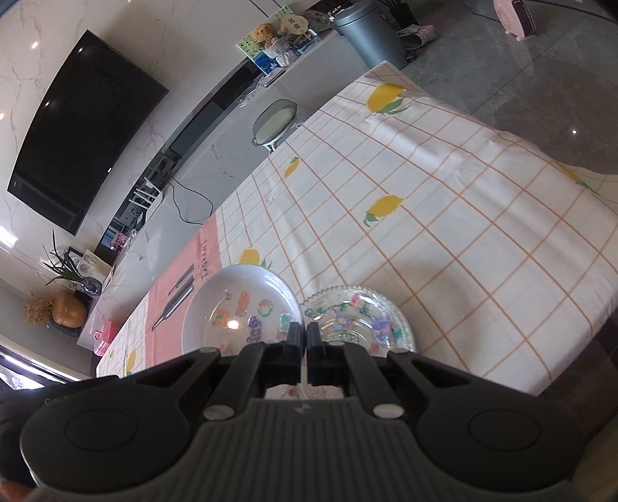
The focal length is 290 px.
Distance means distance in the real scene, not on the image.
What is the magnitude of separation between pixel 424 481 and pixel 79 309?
2647mm

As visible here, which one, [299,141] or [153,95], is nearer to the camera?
[299,141]

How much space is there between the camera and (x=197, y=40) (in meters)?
1.159

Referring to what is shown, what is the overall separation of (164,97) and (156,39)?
1.209 feet

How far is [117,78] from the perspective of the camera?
1.066m

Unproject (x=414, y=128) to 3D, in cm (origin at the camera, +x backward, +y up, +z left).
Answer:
(-32.7, 17.0, -14.2)

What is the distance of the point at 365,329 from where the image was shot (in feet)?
0.778

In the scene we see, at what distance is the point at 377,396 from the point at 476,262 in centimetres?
19.5

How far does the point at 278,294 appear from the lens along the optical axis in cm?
17.4

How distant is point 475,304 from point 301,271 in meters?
0.200

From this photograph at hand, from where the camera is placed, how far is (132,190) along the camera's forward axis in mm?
1587

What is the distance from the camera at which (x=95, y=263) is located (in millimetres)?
1752

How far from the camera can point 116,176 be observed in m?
1.504

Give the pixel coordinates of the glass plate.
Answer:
[363,317]

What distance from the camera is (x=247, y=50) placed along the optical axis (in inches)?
50.04

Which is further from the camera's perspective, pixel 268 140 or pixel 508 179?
pixel 268 140

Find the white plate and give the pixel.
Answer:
(240, 305)

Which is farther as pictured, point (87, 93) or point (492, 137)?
point (87, 93)

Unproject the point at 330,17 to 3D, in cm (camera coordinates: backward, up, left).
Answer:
(-116.6, 133.0, -14.0)
